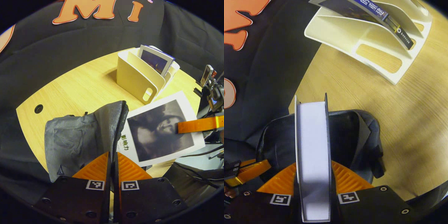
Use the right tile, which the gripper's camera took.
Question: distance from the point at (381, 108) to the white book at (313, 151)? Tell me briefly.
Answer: Around 22.2 centimeters.

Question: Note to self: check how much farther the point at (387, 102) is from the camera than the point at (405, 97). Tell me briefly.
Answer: Looks like 3.6 centimeters.

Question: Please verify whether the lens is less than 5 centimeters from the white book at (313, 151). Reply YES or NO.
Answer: NO

